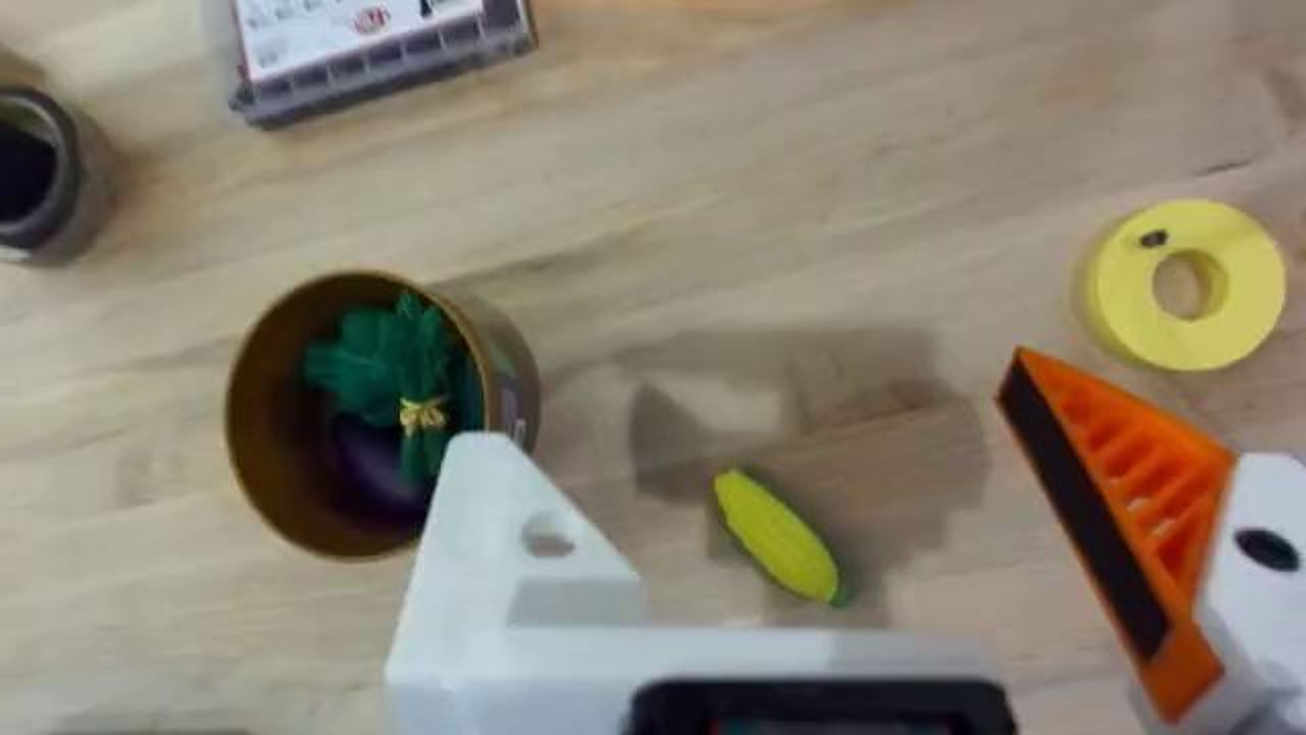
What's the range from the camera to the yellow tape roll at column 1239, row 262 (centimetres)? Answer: 39.5 cm
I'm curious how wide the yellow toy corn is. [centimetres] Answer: 3.1 cm
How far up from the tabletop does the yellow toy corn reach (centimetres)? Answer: 3.0 cm
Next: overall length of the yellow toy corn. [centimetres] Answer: 9.6 cm
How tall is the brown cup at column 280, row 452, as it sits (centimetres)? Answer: 8.4 cm
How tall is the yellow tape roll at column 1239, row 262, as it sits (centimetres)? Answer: 1.5 cm
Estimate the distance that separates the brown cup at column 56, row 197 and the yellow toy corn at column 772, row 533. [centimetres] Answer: 49.5 cm
